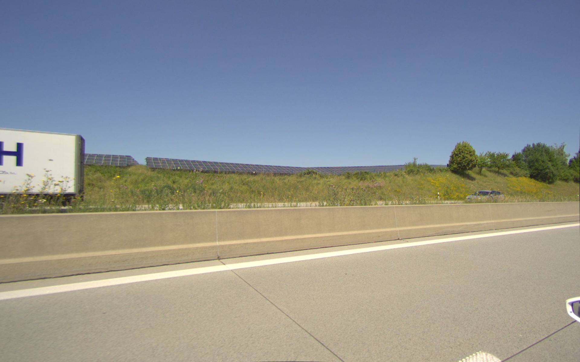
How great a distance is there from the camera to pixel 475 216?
10.4 m

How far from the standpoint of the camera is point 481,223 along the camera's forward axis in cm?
1048

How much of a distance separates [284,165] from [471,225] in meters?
54.8

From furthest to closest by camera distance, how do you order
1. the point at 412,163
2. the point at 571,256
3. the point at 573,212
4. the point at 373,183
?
the point at 412,163 → the point at 373,183 → the point at 573,212 → the point at 571,256

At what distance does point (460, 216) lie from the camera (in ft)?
32.8

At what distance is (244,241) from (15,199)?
12.5 ft

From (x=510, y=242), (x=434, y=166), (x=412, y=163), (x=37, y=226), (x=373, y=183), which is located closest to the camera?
(x=37, y=226)

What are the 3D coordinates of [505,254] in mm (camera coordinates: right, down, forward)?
(4608, 1486, 6414)

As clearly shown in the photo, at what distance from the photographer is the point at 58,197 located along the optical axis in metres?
5.20

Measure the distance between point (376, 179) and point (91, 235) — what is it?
4334cm

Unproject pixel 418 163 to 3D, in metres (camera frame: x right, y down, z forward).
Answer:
(24.57, -3.63, 57.67)

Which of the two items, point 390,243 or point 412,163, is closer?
point 390,243

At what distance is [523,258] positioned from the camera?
618 cm

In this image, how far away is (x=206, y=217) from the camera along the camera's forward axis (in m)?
5.71

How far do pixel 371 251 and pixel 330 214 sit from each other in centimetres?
130

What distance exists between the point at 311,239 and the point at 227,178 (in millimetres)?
26488

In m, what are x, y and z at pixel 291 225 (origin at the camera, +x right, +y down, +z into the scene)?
(-0.01, 0.90, 6.63)

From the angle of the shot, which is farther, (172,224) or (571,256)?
(571,256)

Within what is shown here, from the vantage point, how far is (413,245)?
23.6ft

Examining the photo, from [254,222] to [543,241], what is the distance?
8028mm

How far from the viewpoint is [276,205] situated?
23.8 feet

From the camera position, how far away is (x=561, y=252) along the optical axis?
22.1 feet

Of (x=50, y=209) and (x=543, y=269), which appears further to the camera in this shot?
(x=543, y=269)
